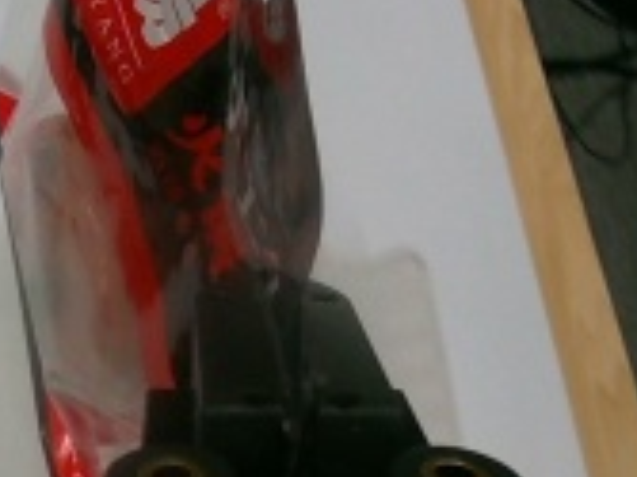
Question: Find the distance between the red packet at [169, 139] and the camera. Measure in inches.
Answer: 4.3 inches

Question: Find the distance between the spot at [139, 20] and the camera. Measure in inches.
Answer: 4.2 inches

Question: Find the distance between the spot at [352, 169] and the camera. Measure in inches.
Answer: 16.9 inches

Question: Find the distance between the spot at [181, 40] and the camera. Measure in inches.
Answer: 4.0 inches

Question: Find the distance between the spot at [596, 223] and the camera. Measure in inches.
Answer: 58.2 inches

